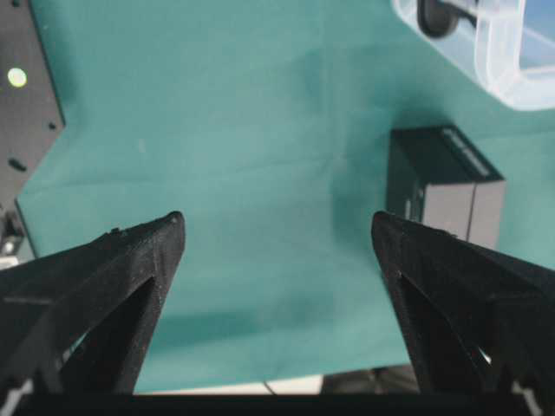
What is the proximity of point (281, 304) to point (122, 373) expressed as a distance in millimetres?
369

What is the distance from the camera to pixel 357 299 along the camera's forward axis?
1.616 ft

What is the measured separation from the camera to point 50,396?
9.2 cm

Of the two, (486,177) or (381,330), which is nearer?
(486,177)

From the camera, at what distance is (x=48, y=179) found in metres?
0.41

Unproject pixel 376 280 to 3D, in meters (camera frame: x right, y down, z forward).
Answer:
(0.095, 0.067, 0.484)

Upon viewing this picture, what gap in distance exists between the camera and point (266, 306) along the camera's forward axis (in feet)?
1.60

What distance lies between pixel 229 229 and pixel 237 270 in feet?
0.14

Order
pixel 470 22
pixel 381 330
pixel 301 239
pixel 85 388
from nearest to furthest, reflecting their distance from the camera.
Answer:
pixel 85 388 < pixel 470 22 < pixel 301 239 < pixel 381 330

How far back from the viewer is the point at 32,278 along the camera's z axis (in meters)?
0.11

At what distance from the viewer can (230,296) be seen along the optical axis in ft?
1.58

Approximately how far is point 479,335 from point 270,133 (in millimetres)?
322

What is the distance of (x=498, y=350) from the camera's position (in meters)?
0.09

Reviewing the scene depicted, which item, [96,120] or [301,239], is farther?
[301,239]

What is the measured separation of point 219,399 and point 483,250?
0.07 metres

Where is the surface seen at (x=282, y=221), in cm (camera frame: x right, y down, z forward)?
(1.1, 1.4, 44.5)

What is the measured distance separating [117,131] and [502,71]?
10.26 inches

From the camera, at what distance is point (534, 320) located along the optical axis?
8.8cm

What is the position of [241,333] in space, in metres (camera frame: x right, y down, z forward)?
(-0.025, 0.118, 0.503)

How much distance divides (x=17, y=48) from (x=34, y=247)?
158 millimetres

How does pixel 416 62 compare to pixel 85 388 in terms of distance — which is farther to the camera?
pixel 416 62

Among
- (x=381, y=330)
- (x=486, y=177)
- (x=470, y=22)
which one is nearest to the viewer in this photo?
(x=470, y=22)

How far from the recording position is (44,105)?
0.37 metres
